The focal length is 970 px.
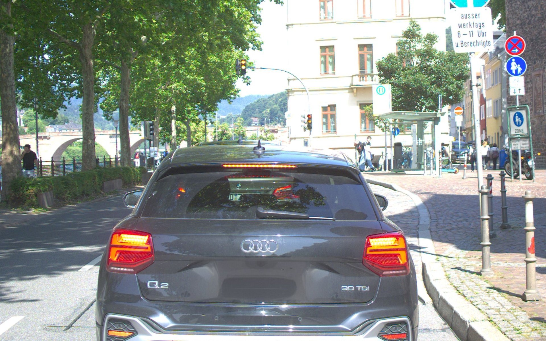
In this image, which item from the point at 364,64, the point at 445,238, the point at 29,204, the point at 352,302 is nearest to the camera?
the point at 352,302

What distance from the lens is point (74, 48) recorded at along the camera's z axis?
4064 cm

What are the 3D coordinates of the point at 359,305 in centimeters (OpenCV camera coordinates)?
(45, 69, 490)

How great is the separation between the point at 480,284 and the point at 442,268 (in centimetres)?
122

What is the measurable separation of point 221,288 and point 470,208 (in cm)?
1548

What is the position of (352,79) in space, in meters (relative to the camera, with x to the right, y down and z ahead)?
(5.73, -6.14, 68.71)

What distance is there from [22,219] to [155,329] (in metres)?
18.7

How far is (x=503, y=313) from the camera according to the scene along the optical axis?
775cm

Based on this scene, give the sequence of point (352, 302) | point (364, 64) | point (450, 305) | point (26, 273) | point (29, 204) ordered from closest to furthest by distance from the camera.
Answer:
1. point (352, 302)
2. point (450, 305)
3. point (26, 273)
4. point (29, 204)
5. point (364, 64)

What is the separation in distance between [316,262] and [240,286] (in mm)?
458

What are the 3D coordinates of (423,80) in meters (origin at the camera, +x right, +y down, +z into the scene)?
(6.65, -3.75, 42.47)

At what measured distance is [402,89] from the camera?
43325 mm

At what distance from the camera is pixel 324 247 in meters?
4.86

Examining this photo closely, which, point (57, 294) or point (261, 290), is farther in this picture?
point (57, 294)

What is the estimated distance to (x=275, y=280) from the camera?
499 cm

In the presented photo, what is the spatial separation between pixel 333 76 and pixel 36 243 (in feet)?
176

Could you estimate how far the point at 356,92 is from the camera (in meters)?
68.7

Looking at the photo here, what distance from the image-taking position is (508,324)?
7393 millimetres

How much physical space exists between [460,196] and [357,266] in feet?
61.8

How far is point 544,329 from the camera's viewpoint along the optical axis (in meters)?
7.00

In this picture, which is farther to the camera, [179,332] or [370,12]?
[370,12]

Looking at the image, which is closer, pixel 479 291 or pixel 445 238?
pixel 479 291

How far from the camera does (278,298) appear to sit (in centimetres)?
509
